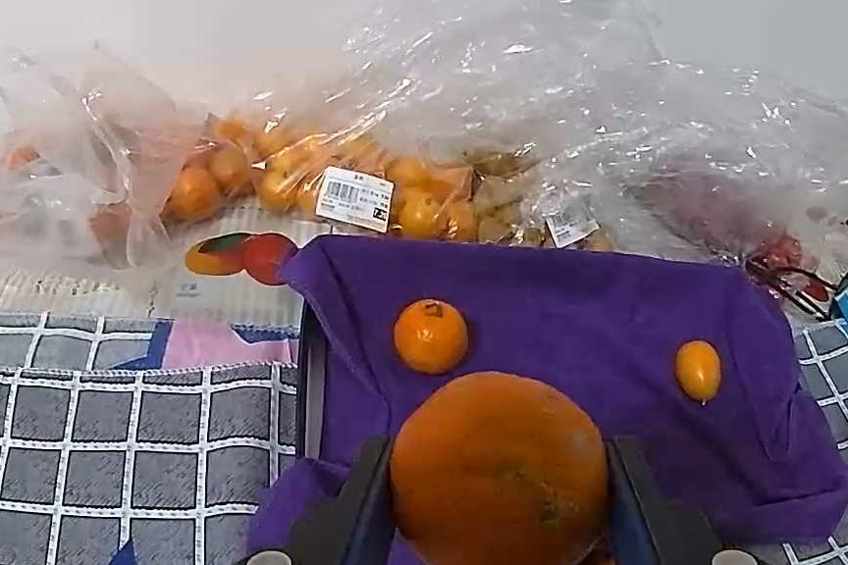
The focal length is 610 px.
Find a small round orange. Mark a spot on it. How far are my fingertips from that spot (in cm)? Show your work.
Where the fingertips would meet: pixel (498, 454), depth: about 13.1 cm
Small round orange: pixel (430, 331), depth: about 33.5 cm
Forward = object depth - fingertip depth = 33.5 - 13.1 = 20.4 cm
Right of the fingertips: about -3.9 cm
Down from the fingertips: about -1.6 cm
Total distance = sqrt(forward^2 + right^2 + down^2) = sqrt(20.4^2 + (-3.9)^2 + (-1.6)^2) = 20.8 cm
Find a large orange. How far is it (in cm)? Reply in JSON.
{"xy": [496, 464], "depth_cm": 9.6}
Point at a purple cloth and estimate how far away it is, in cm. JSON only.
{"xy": [599, 327], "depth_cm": 40.9}
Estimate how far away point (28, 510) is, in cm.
22.8
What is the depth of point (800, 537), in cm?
32.1
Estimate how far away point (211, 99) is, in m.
0.435
